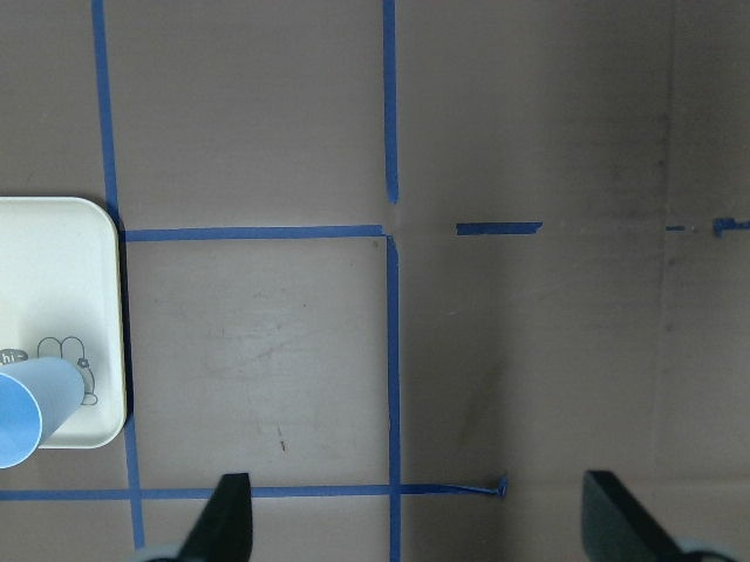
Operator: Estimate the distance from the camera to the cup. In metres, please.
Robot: Approximately 0.417 m
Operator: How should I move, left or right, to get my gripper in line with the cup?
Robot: Left
